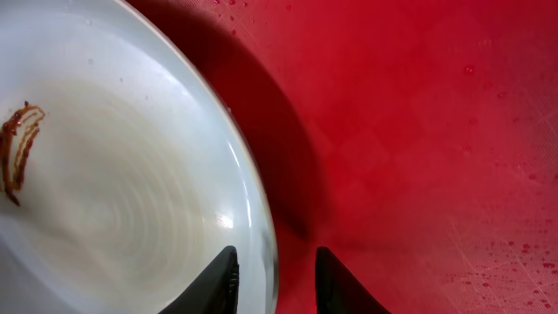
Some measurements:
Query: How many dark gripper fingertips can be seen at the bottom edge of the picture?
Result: Two
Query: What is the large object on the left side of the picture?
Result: It is a round white dish that looks like a plate, only partly in view.
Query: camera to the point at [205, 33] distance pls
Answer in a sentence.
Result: The point at [205, 33] lies at roughly 95 millimeters from the camera.
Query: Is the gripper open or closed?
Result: Open
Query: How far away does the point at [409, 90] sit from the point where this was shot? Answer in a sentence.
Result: Along the camera's viewing axis, the point at [409, 90] is 85 millimeters out.
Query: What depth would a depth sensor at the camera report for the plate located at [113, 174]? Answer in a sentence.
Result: The plate located at [113, 174] appears at a camera distance of 112 millimeters.
